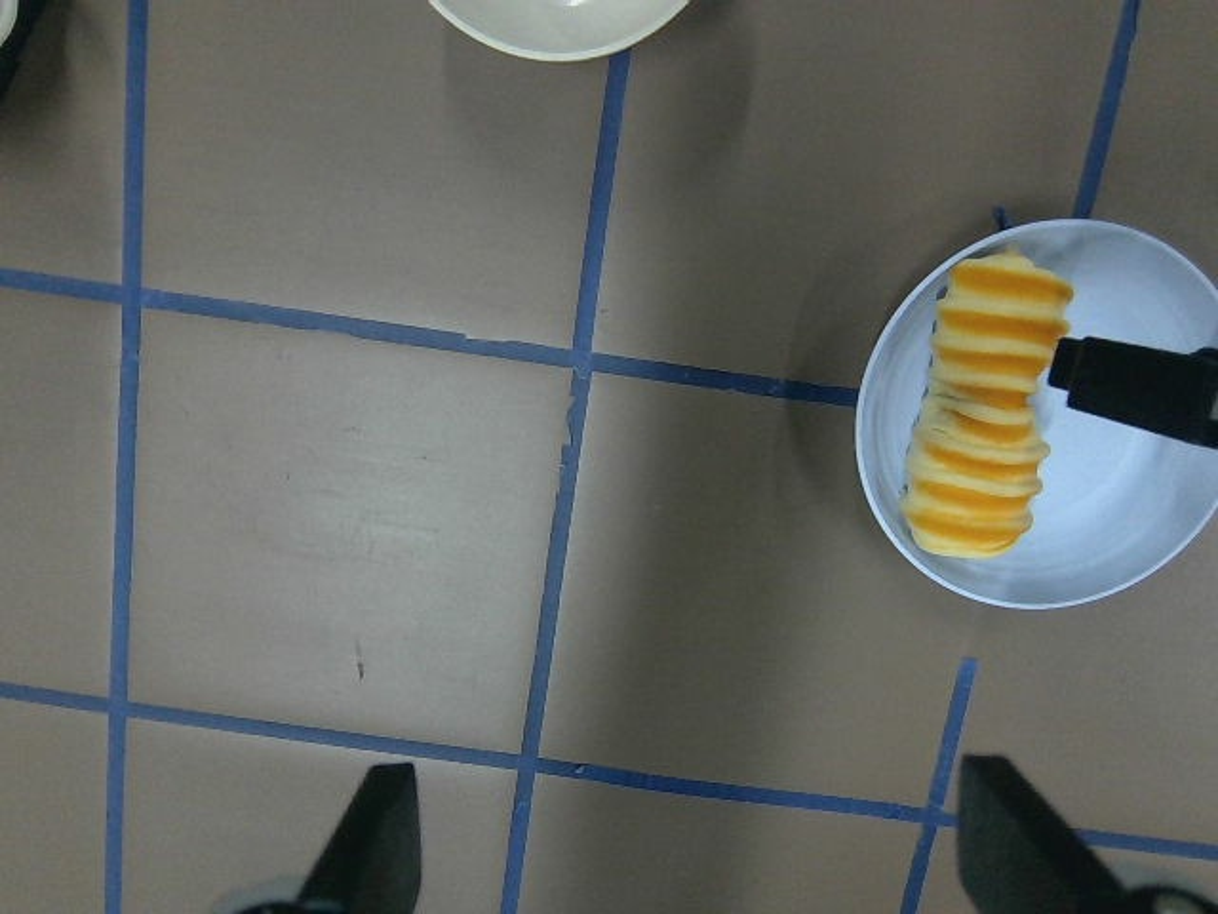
How long do you think the bread is? [inches] Number only.

5.8

